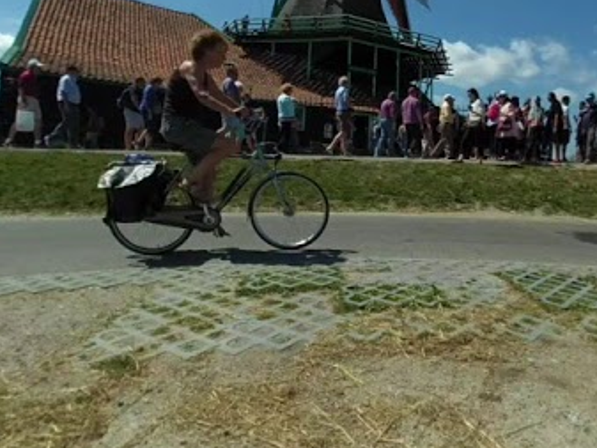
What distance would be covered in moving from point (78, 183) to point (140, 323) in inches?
288

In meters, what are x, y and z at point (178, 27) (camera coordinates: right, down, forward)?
(-6.30, -10.43, 30.07)

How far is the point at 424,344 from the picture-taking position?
3.32 metres

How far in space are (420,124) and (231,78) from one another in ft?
28.9

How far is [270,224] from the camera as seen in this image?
246 inches

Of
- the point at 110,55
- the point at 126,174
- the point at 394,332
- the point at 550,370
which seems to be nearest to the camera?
the point at 550,370

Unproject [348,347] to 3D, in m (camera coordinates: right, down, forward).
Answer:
(0.30, 0.70, 3.30)

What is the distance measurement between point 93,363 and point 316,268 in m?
2.37

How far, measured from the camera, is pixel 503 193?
11243 millimetres

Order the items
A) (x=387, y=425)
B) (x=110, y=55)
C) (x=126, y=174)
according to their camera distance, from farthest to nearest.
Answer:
(x=110, y=55) → (x=126, y=174) → (x=387, y=425)

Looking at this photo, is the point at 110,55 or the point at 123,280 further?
the point at 110,55

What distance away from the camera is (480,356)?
3130mm

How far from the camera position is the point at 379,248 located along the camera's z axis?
6.42m

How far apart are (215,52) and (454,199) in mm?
6736

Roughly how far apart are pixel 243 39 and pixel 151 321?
32.3 m

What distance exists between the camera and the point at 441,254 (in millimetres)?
6273

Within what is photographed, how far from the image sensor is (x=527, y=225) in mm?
8809

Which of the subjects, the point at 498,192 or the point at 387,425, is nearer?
the point at 387,425

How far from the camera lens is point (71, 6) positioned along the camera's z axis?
26.6 m

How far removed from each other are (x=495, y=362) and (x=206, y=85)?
397cm

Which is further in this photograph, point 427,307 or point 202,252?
point 202,252

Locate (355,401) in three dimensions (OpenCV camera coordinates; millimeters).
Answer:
(272, 805, 2683)

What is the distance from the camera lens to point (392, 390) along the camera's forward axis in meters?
2.78
